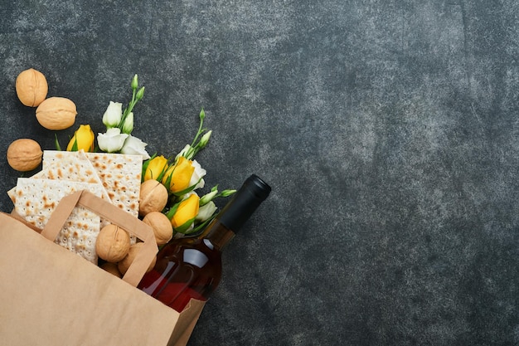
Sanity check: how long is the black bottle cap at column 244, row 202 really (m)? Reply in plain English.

Tip to tip, the black bottle cap at column 244, row 202 measures about 0.061 m.

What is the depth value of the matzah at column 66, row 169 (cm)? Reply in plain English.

From the viewpoint of this photo, the matzah at column 66, row 169 is 92.5 cm away.

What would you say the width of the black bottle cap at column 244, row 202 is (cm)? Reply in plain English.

The width across the black bottle cap at column 244, row 202 works out to 2.7 cm.

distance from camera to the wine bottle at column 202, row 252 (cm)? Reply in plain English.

Seen from the camera, the wine bottle at column 202, row 252 lies at a depth of 91.5 cm.

